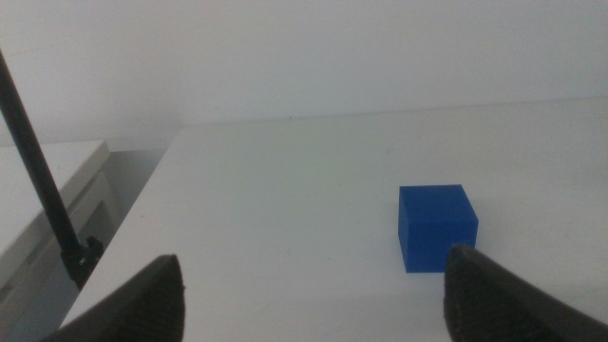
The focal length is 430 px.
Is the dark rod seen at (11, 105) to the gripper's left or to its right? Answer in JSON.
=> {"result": "left"}
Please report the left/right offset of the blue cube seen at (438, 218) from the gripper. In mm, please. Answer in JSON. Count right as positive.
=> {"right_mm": 93}
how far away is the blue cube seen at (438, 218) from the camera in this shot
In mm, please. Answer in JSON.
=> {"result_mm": 311}
